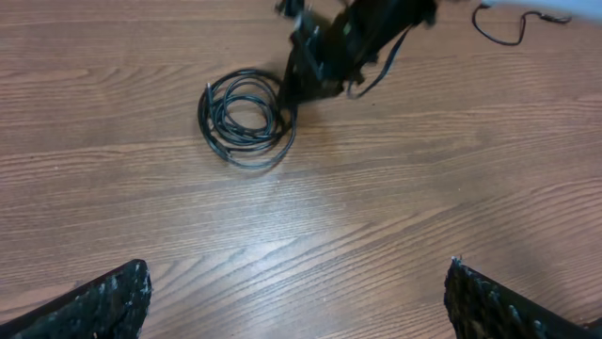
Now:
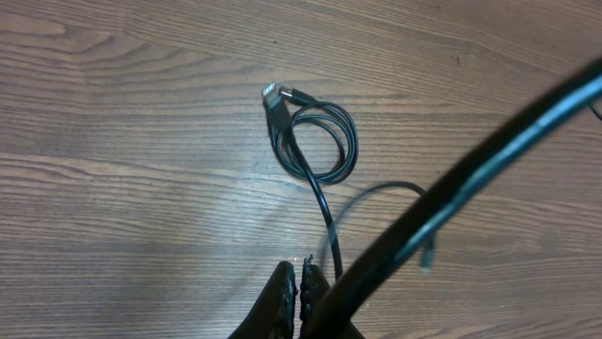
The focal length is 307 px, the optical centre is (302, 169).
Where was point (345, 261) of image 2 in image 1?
[318, 177]
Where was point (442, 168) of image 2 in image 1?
[376, 101]
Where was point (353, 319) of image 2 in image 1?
[336, 217]
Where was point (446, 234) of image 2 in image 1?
[394, 145]
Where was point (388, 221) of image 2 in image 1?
[344, 144]
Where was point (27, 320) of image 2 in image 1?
[100, 250]
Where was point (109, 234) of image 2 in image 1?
[142, 187]
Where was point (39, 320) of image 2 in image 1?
[107, 249]
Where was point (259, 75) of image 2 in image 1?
[221, 70]
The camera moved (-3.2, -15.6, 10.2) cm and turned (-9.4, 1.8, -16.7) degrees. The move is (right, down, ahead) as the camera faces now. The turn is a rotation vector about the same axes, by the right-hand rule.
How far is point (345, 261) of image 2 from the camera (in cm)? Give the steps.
Match in image 1: (318, 177)
Lens distortion: small
With the camera's turn undone = (318, 177) rotated by (9.4, -1.8, 16.7) degrees = (313, 130)
Parallax in y = 130 - 261 = -131 px
Pixels from centre = 130 - 169 = -39 px
Depth = (focal length × move down - pixels from centre × move ahead) / parallax = (307 × (-15.6) - (-39) × 10.2) / (-131) = (-4789.2 - (-397.8)) / (-131) = -4391.4 / (-131) = 33.5 cm
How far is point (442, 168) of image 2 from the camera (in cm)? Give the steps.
Match in image 1: (376, 101)
Lens distortion: small
With the camera's turn undone = (376, 101) rotated by (9.4, -1.8, 16.7) degrees = (394, 71)
Parallax in y = 71 - 168 = -97 px
Pixels from centre = 71 - 169 = -98 px
Depth = (focal length × move down - pixels from centre × move ahead) / parallax = (307 × (-15.6) - (-98) × 10.2) / (-97) = (-4789.2 - (-999.6)) / (-97) = -3789.6 / (-97) = 39.1 cm
